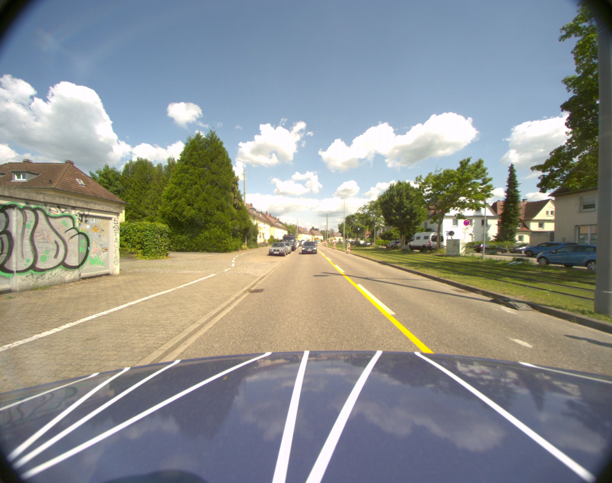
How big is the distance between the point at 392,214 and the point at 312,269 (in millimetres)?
25700

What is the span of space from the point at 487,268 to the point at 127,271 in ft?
65.7

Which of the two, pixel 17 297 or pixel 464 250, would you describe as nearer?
pixel 17 297

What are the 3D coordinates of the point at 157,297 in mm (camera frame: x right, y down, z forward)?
(-4325, 1532, 6204)

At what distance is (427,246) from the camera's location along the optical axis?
89.5 feet

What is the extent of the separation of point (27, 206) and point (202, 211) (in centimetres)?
1612

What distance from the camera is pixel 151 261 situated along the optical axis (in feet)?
49.8

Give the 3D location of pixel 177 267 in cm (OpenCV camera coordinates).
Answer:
(-745, 138, 1235)

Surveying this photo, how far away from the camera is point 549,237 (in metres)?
24.5

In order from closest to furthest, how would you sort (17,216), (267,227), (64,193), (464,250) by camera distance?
1. (17,216)
2. (464,250)
3. (64,193)
4. (267,227)

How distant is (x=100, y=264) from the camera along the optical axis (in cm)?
782

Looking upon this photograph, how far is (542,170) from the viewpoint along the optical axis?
40.8ft

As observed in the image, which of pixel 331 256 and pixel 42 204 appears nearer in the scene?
pixel 42 204

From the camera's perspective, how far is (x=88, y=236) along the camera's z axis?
288 inches

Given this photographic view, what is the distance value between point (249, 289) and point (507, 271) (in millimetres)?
13930

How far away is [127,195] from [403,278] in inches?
1775

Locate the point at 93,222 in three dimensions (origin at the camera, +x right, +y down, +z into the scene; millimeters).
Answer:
(-7474, -759, 7505)

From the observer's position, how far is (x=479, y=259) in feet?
58.9

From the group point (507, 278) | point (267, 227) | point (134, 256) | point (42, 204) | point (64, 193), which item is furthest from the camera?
point (267, 227)

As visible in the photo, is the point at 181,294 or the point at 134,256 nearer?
the point at 181,294

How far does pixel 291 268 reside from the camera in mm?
13247

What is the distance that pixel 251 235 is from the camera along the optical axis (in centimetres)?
3134

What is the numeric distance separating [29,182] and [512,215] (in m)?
67.8
